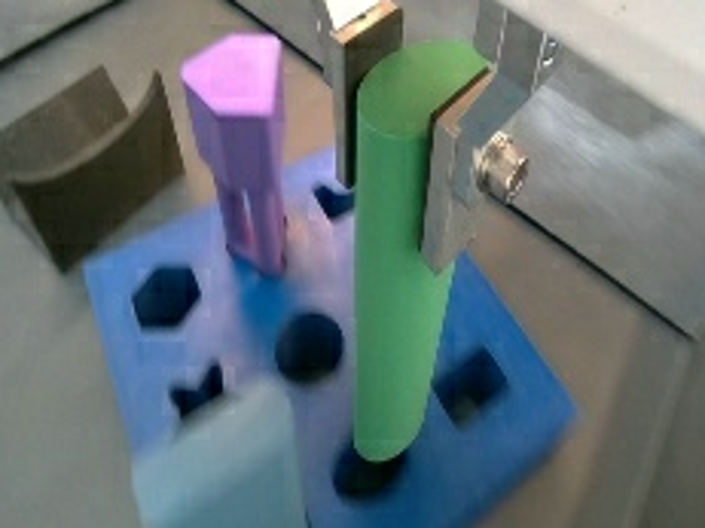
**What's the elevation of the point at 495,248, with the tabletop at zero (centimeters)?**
0.0

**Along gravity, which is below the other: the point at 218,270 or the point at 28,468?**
point at 28,468

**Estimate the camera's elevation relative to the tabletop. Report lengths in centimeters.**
30.1

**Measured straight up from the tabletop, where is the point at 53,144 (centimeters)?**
1.8

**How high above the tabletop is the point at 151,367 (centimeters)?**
4.9

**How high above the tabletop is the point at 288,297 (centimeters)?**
4.9

